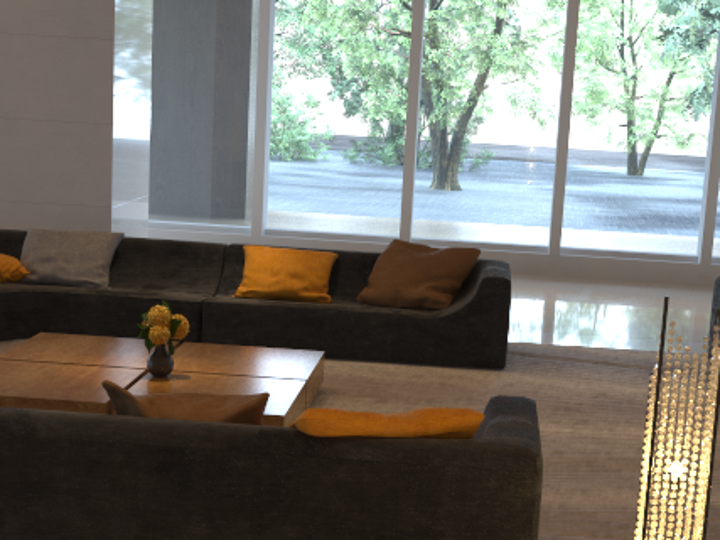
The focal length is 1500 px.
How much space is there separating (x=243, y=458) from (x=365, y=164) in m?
9.30

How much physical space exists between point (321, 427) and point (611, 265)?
9.22 meters

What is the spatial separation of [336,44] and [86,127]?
319cm

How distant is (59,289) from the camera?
9.35m

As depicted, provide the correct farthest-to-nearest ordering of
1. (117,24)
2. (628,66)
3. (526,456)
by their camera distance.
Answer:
(628,66) > (117,24) > (526,456)

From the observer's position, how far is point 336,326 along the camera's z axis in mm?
9125

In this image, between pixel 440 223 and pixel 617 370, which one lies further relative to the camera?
pixel 440 223

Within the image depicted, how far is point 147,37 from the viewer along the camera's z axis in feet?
40.9

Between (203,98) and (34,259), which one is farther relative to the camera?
(203,98)

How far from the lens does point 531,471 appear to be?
479cm

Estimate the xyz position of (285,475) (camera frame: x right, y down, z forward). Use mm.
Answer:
(-242, 668, 4843)

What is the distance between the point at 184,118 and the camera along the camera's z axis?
14.1 metres

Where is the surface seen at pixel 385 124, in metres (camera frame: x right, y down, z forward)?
(0.23, -1.33, 13.94)

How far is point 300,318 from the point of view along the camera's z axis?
914cm

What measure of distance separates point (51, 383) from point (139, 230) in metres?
5.48

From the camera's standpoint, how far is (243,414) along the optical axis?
5.06 meters

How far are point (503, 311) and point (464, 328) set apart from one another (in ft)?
0.84

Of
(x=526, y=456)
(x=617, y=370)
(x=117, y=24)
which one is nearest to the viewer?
(x=526, y=456)

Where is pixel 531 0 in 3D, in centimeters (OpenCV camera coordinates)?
(155, -241, 1369)

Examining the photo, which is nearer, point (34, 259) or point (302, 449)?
point (302, 449)

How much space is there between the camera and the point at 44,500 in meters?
4.93

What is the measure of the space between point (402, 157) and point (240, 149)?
1512mm

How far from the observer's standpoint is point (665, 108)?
13694 mm
